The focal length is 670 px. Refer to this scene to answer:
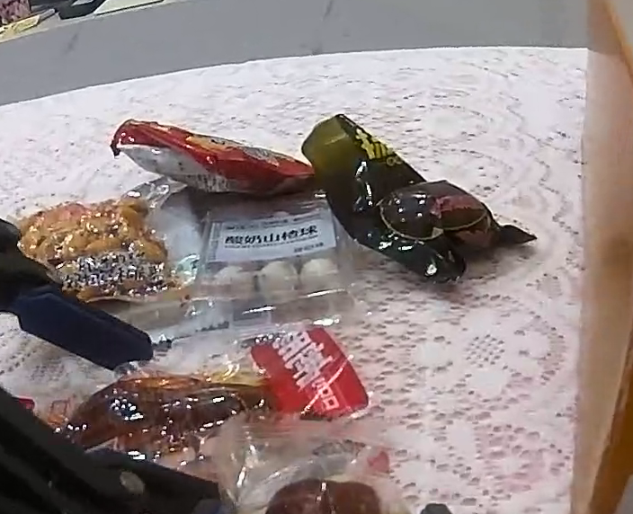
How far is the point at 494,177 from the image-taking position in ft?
1.133

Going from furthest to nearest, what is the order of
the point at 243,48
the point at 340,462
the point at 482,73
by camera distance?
1. the point at 243,48
2. the point at 482,73
3. the point at 340,462

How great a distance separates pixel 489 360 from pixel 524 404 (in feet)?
0.078

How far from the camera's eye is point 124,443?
21.1 cm

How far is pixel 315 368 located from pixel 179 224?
5.12 inches

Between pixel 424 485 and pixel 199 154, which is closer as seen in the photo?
pixel 424 485

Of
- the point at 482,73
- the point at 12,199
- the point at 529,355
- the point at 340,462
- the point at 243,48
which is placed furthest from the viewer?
the point at 243,48

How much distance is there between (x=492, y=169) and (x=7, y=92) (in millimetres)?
1693

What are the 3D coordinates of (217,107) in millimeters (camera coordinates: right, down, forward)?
(-73, -113, 493)

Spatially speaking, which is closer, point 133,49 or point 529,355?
point 529,355

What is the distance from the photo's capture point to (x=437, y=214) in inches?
10.64

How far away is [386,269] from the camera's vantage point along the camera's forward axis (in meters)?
0.290

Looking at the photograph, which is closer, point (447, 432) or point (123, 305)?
point (447, 432)

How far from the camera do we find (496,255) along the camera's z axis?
11.26 inches

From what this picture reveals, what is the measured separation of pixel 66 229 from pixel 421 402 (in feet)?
0.566

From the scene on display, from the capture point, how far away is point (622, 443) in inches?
4.95

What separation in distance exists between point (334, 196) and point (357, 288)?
40 millimetres

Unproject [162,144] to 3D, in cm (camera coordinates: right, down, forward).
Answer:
(-7.4, -5.6, 31.9)

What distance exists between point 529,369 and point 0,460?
0.175 meters

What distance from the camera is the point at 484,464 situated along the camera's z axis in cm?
19.8

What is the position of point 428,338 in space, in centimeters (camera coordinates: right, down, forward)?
(4.2, 3.0, 24.9)

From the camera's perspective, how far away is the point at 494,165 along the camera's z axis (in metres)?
0.357

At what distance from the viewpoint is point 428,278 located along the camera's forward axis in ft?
0.864
